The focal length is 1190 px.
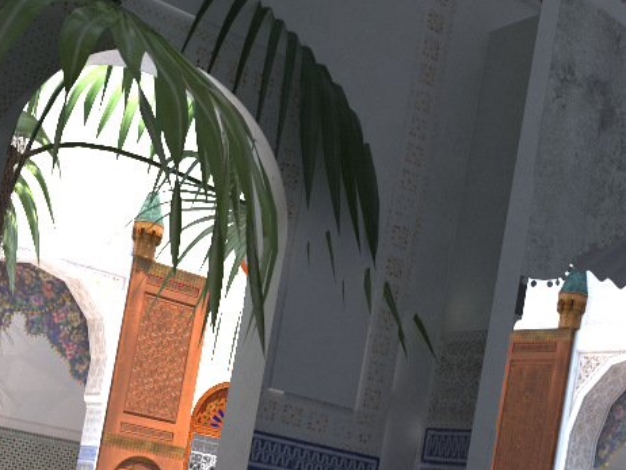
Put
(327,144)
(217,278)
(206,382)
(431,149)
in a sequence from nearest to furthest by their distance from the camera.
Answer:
(217,278) → (327,144) → (431,149) → (206,382)

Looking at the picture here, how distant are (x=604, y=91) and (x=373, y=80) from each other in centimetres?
61

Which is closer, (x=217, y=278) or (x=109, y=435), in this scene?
(x=217, y=278)

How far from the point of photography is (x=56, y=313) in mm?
7762

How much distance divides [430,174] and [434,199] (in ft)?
0.22

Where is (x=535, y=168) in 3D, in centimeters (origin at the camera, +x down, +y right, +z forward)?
(-16, 56, 303)

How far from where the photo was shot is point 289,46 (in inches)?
115

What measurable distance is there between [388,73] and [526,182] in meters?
0.46

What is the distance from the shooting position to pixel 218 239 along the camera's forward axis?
2.21 metres

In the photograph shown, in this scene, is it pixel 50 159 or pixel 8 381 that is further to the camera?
pixel 8 381

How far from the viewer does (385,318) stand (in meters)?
3.08

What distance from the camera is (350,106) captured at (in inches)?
121

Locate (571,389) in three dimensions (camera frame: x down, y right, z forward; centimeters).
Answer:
(95, 163, 739)

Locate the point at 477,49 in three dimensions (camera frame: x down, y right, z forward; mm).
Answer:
(-491, 450, 3369)

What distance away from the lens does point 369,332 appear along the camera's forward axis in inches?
120

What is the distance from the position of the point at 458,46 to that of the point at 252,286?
132cm

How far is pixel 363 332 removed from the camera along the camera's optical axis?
3.03 metres

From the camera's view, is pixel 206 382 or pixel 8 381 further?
pixel 8 381

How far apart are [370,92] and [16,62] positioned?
0.90 m

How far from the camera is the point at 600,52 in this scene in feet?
10.5

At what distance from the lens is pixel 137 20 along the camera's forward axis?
2.51 meters

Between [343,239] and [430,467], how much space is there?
632mm

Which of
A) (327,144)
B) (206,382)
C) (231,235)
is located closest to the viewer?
(327,144)
